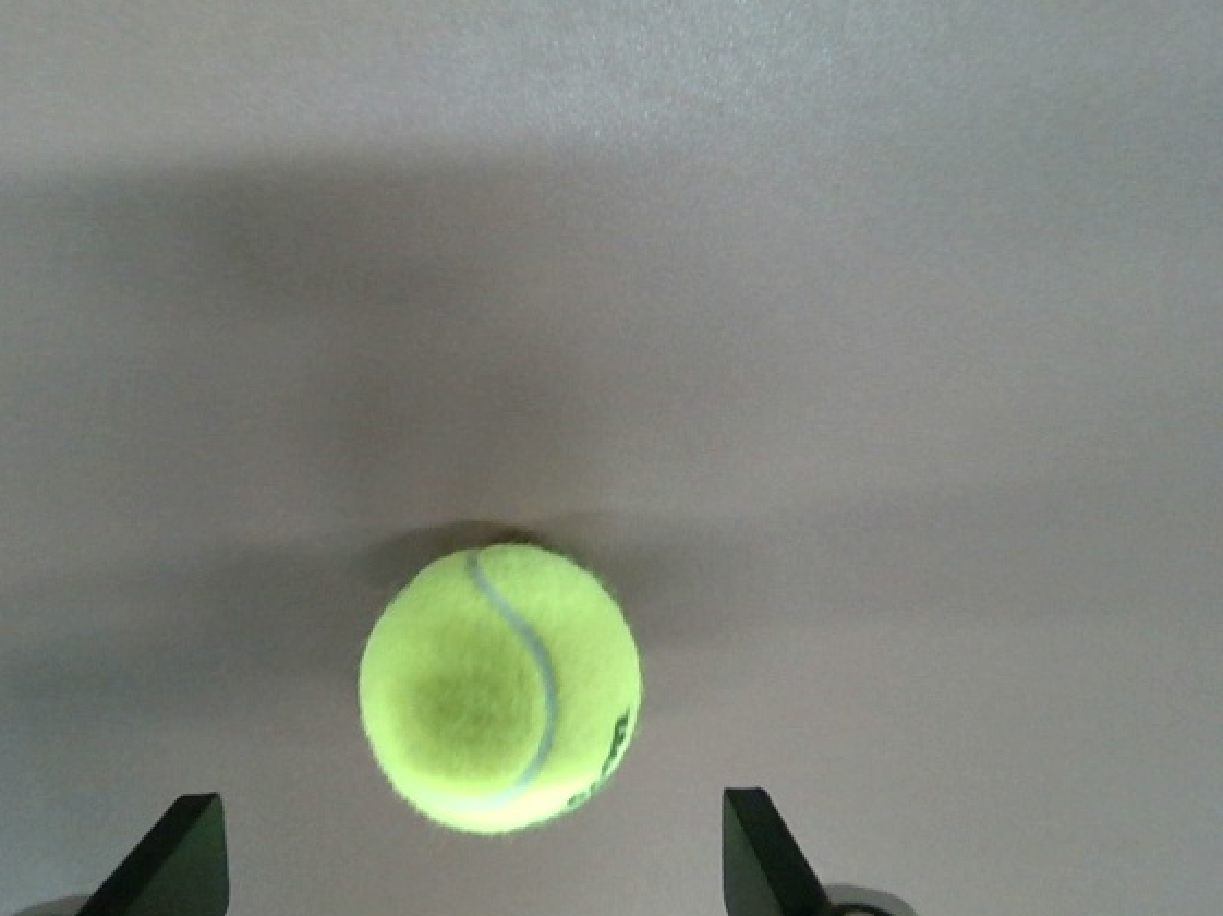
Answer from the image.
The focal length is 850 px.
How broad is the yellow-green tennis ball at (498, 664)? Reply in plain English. I'd estimate 6.4cm.
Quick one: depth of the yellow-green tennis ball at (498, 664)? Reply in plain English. 18.0cm or so.
